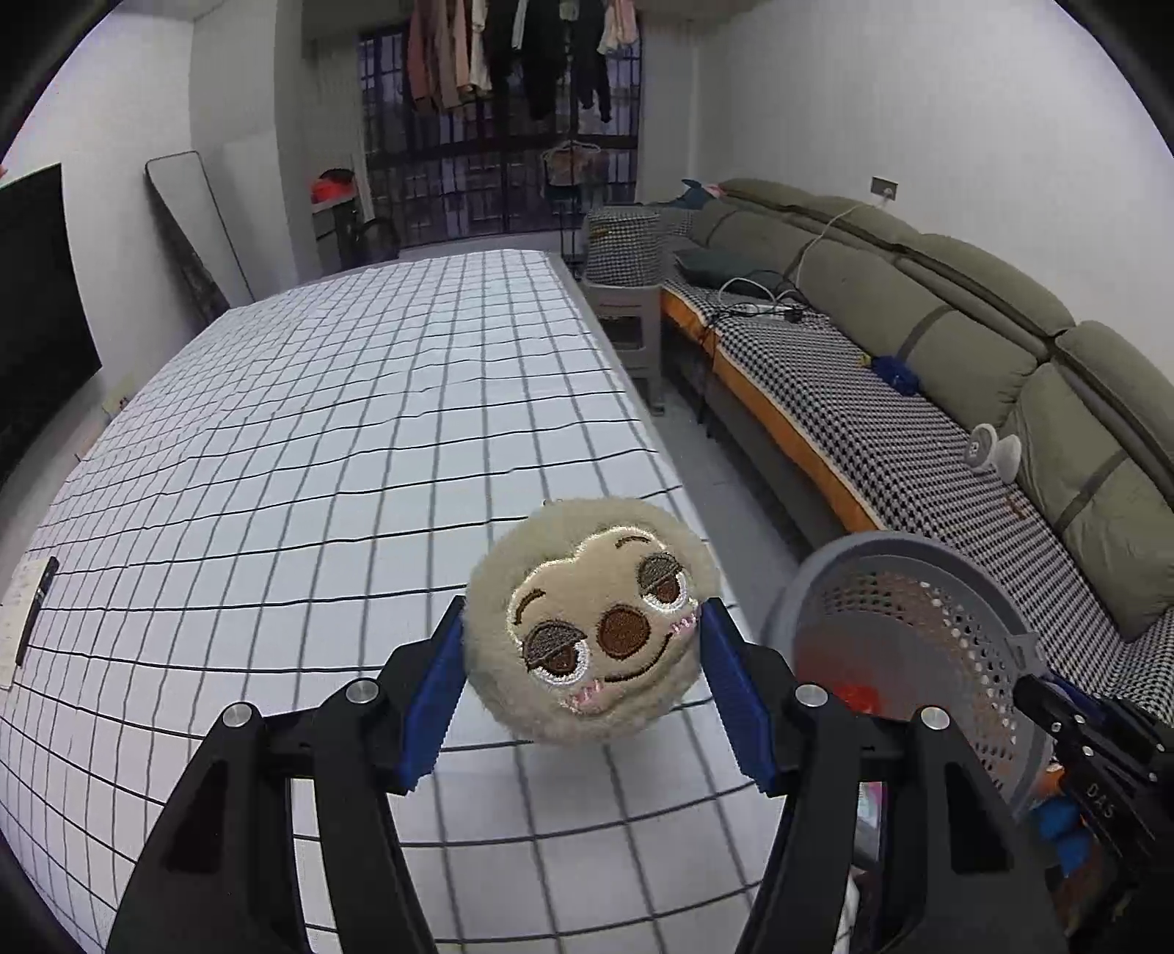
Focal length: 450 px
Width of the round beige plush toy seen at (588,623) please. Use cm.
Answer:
Approx. 5.8 cm
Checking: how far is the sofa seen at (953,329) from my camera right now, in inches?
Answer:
Approx. 38.3 in
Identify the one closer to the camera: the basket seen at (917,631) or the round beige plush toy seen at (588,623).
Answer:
The round beige plush toy
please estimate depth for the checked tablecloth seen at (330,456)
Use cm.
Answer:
Approx. 33.3 cm
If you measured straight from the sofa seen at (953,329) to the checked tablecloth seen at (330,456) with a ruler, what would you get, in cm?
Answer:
Approx. 155.8 cm
